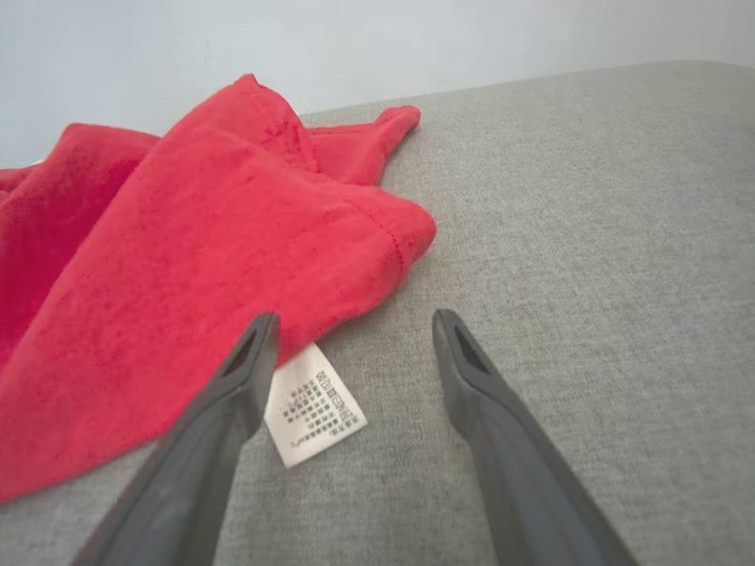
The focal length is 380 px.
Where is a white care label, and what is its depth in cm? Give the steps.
Location: (314, 405)
Opposite edges: (267, 427), (343, 382)
Span in the image = sqrt((343 - 267)^2 + (427 - 382)^2) = 88 px
True span ≈ 2.6 cm
Distance = focal length * true span / span in the image = 380 * 2.6 / 88 = 11.2 cm
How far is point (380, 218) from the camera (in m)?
0.139
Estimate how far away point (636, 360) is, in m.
0.115
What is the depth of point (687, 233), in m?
0.147
